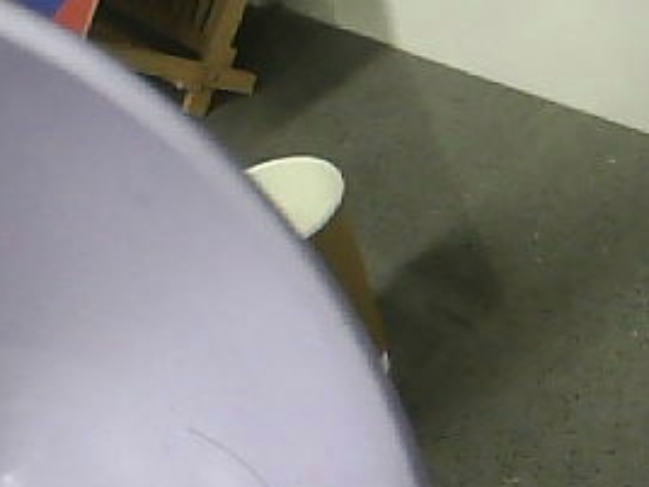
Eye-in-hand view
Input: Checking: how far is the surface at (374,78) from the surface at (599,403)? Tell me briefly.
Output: It comes to 42.8 cm.
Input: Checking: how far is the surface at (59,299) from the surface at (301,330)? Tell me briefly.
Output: It comes to 3.6 cm.
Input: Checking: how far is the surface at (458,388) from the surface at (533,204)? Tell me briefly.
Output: It comes to 17.3 cm.
